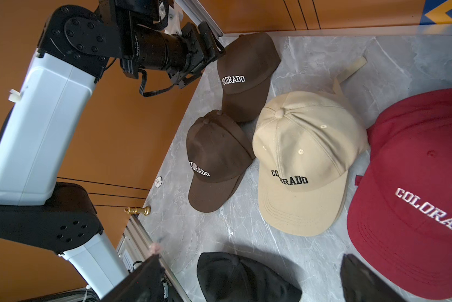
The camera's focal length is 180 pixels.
Give the distance from the end effector fingertips to the plain black fabric baseball cap @ x=250, y=296. Use a full sentence.
Answer:
From the end effector fingertips to the plain black fabric baseball cap @ x=250, y=296 it is 28 cm.
Please estimate how far the red cap @ x=434, y=218 lies ahead of the gripper tips along its pointing axis. Use a full sentence.
Answer:
Depth-wise, along the approach, the red cap @ x=434, y=218 lies in front of the fingers by 10 cm.
If I wanted my jaws lined up with the red cap @ x=434, y=218, how far would I slide sideways? Use a full sentence.
Answer:
The side-to-side move that centers the gripper on the red cap @ x=434, y=218 is 22 cm to the right.
Tell me the sideways distance I'd have to cover to line up with the beige cap @ x=310, y=139. Use a full sentence.
Answer:
The horizontal offset in the image from the tool tip to the beige cap @ x=310, y=139 is 9 cm to the right.
Moving forward 10 cm along where it's aimed, does the hand stay short of the beige cap @ x=310, y=139? Return a boolean.
Answer:
true
